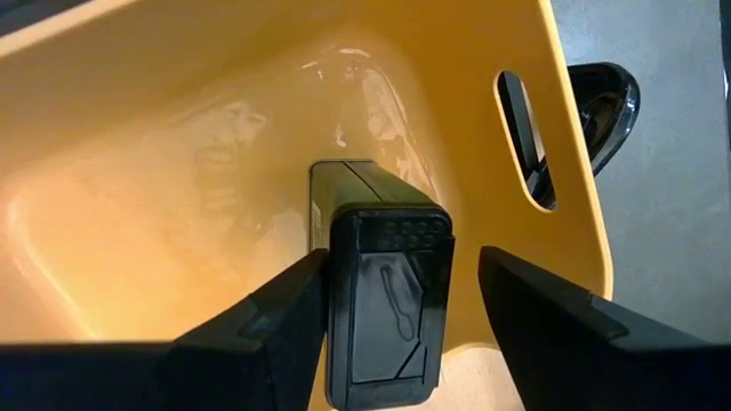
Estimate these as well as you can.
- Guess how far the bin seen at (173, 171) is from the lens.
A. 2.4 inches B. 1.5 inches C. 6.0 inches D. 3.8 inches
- C
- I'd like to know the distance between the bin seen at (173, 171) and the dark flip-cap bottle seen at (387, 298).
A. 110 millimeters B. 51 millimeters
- A
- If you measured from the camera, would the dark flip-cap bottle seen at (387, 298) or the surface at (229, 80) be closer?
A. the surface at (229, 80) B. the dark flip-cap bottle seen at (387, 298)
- B
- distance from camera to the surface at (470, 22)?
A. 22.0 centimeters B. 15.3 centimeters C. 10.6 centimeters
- C
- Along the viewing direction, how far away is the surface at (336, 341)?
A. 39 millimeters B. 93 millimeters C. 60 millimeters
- B
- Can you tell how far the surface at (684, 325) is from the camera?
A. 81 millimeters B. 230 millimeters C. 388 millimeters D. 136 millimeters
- B
